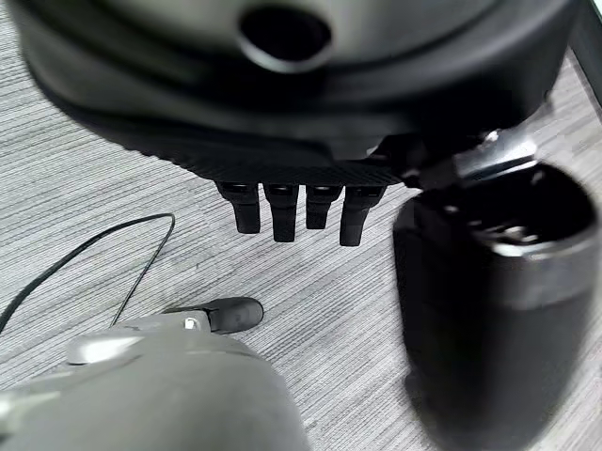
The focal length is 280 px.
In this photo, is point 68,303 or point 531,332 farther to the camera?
point 68,303

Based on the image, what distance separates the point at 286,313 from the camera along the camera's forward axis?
0.597m

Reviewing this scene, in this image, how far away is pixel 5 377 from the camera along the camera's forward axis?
0.464 metres

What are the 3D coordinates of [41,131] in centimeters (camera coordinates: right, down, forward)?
(-49.6, -19.1, 51.5)

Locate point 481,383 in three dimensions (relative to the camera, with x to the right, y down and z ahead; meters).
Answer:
(0.055, 0.049, 0.094)

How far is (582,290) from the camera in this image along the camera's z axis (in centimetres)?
7.9

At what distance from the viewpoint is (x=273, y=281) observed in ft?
1.950

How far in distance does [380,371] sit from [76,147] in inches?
30.03

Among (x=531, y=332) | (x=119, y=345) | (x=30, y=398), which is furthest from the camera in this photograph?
(x=119, y=345)

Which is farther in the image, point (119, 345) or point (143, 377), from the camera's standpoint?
point (119, 345)

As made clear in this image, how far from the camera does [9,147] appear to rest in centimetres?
49.7

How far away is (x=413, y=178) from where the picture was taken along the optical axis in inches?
3.19

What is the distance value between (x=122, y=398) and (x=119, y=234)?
475mm

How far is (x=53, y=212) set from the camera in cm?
50.7

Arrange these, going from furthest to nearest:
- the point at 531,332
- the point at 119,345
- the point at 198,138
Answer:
1. the point at 119,345
2. the point at 531,332
3. the point at 198,138

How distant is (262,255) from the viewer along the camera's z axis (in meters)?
0.594

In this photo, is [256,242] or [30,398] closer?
[30,398]

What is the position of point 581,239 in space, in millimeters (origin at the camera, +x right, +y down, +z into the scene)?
(67, 1, 71)

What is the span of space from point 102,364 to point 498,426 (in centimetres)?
22.5

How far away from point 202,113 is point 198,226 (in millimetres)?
551

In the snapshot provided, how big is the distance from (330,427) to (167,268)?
46.4 centimetres

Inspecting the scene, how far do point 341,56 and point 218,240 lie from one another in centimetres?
56.2

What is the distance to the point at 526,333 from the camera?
0.082 m
